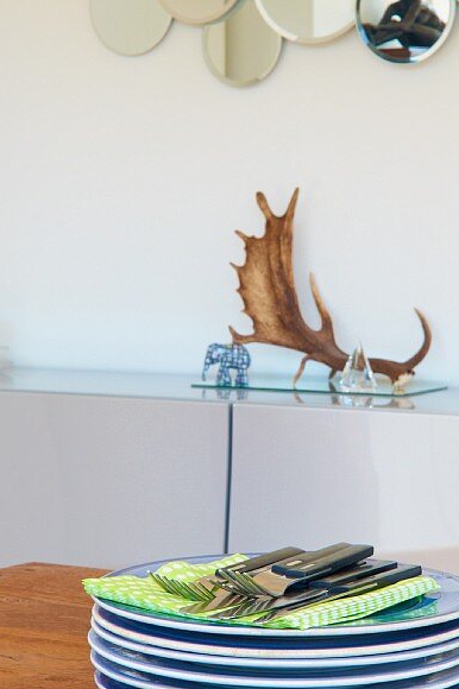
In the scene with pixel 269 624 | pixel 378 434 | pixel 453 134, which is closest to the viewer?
pixel 269 624

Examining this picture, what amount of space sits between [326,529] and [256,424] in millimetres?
220

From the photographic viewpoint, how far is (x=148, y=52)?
3.02 meters

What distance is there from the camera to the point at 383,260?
2.81m

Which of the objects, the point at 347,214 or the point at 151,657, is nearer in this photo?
the point at 151,657

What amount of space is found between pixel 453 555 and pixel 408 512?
10cm

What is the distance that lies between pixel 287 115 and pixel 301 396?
697 mm

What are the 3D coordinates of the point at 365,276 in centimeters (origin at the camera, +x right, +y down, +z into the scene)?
(28, -14, 282)

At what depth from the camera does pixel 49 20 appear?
10.3ft

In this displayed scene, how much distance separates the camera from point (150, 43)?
301cm

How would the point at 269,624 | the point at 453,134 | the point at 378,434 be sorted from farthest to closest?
1. the point at 453,134
2. the point at 378,434
3. the point at 269,624

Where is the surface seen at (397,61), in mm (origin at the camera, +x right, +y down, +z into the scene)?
(343, -577, 2761)

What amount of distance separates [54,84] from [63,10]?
171 mm

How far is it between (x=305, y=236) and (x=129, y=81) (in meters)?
0.55

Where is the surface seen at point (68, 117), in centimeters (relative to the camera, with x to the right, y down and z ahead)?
(-37, -52, 311)

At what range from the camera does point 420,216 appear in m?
2.78

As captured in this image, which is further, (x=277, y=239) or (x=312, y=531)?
(x=277, y=239)

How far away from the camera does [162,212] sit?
302 centimetres

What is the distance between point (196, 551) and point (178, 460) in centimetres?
17

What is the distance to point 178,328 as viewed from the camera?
3009mm

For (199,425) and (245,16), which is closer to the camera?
(199,425)

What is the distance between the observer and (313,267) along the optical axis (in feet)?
9.41

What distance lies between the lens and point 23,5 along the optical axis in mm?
3157
